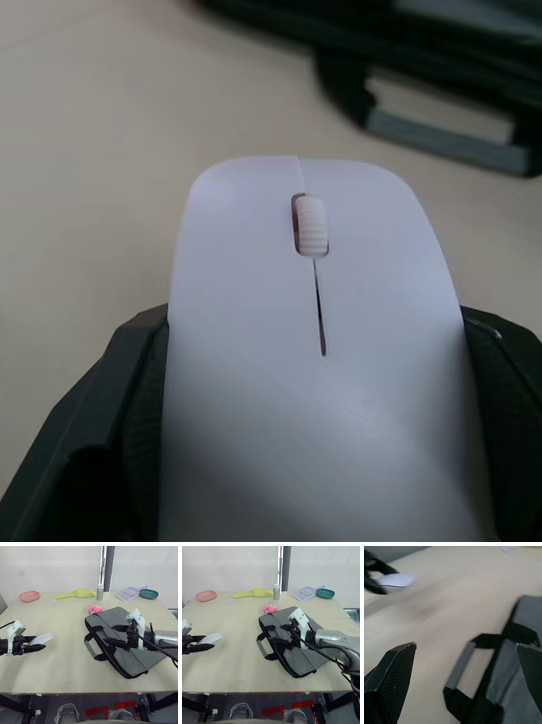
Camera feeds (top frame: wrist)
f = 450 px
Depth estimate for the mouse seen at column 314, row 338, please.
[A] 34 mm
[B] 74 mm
B
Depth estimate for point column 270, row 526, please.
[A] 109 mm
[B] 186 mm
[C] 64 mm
C
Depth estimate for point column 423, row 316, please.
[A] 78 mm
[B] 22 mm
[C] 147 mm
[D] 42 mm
A
